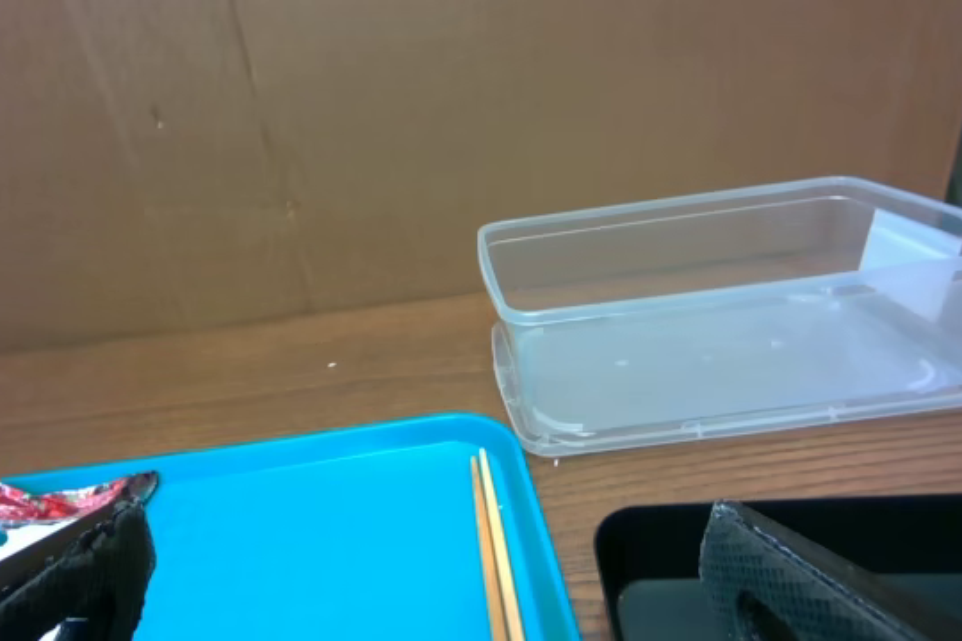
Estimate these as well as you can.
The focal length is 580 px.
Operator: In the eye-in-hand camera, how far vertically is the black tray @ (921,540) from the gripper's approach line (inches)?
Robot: Down 5 inches.
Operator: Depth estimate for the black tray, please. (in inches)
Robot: Roughly 10 inches.
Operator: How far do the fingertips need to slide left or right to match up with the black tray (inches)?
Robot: Right 9 inches.
